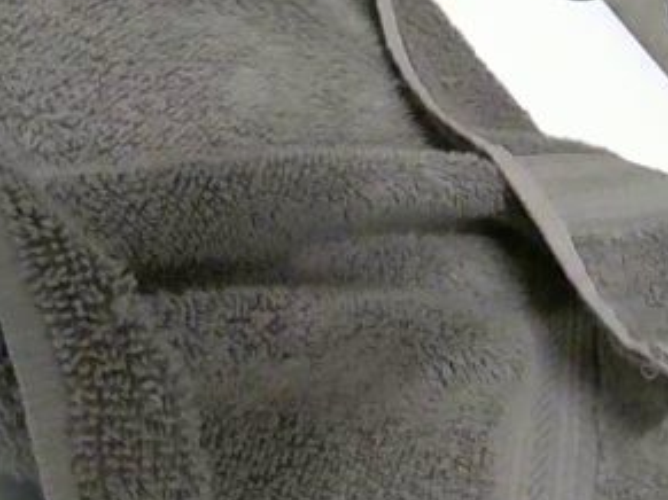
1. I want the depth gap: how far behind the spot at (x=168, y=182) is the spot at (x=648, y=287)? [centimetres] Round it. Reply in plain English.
The front-to-back separation from the spot at (x=168, y=182) back to the spot at (x=648, y=287) is 9 cm.
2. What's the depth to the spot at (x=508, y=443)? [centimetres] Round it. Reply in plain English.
From the viewpoint of this photo, the spot at (x=508, y=443) is 25 cm away.
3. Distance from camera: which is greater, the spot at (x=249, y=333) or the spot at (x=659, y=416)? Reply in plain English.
For the spot at (x=249, y=333) versus the spot at (x=659, y=416), the deeper object is the spot at (x=659, y=416).
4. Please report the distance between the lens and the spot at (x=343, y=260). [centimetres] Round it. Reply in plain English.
From the lens, the spot at (x=343, y=260) is about 25 cm away.
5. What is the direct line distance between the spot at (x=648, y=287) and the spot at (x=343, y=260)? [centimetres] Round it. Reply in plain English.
The spot at (x=648, y=287) and the spot at (x=343, y=260) are 11 cm apart.
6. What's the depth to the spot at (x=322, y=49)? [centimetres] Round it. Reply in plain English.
From the look of it, the spot at (x=322, y=49) is 32 cm from the camera.
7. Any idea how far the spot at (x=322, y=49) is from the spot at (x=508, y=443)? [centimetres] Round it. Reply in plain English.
From the spot at (x=322, y=49) to the spot at (x=508, y=443) it is 15 cm.
